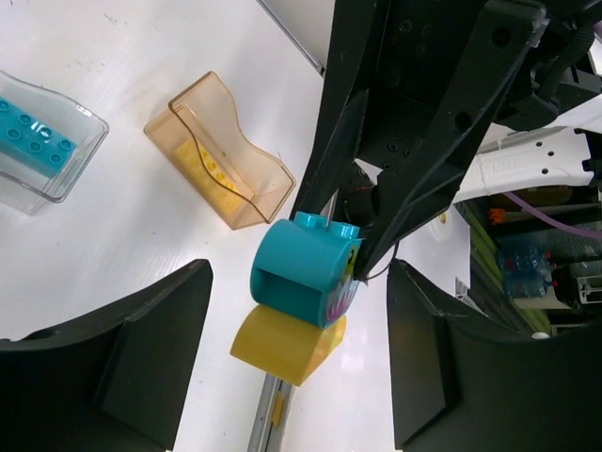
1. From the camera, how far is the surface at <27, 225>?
It's roughly 29.8 cm from the lens.
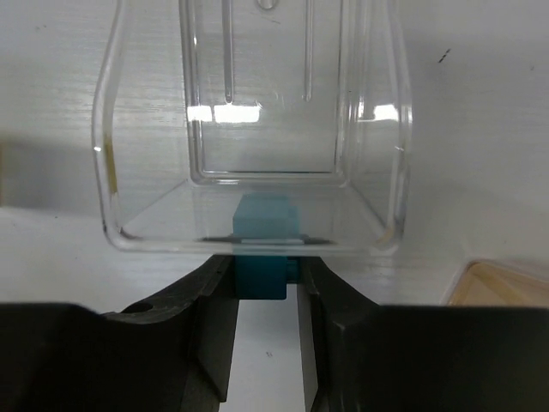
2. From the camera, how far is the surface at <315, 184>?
It's roughly 15.0 cm from the lens.
